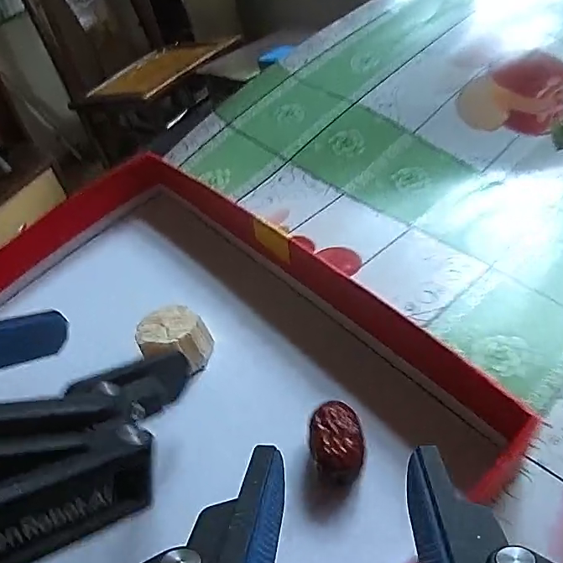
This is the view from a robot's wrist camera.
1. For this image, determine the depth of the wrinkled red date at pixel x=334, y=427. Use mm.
The camera is 160 mm from the wrinkled red date at pixel x=334, y=427.
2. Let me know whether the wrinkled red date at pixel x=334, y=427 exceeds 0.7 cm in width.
Yep
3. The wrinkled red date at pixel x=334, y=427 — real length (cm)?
3 cm, roughly.
